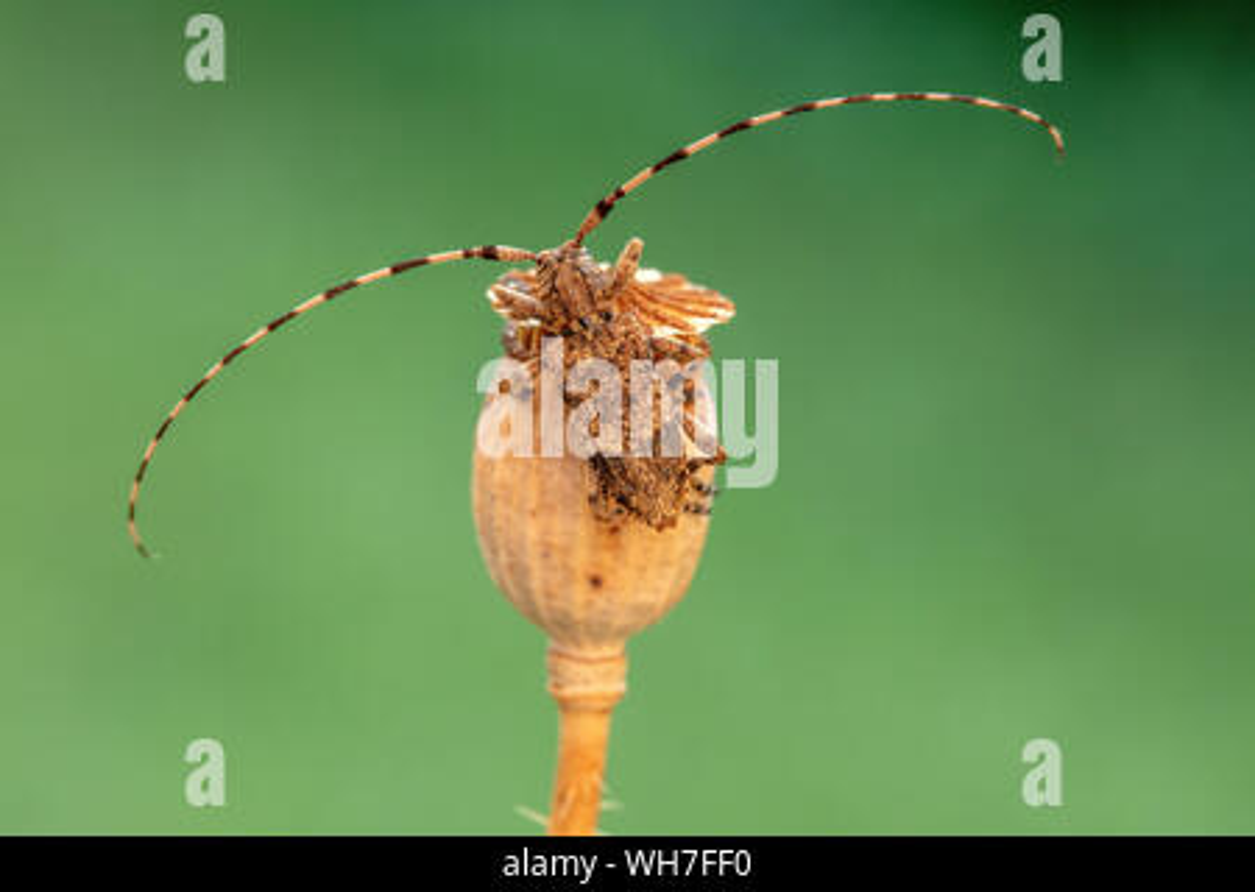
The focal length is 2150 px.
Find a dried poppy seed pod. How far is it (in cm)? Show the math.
Pixel: (578, 595)
Edge pixels: (500, 394), (595, 829)
Size in pixels = √((595 − 500)² + (829 − 394)²) = 445 px
True size ≈ 2.1 cm
Distance = focal length × true size / size in pixels = 2150 × 2.1 / 445 = 10.1 cm
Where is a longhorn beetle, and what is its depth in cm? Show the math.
Pixel: (587, 294)
Edge pixels: (135, 486), (1038, 118)
Size in pixels = √((1038 − 135)² + (486 − 118)²) = 975 px
True size ≈ 4.5 cm
Distance = focal length × true size / size in pixels = 2150 × 4.5 / 975 = 9.9 cm
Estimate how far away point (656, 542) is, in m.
0.100
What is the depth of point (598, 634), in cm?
10.3
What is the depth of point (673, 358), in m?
0.099
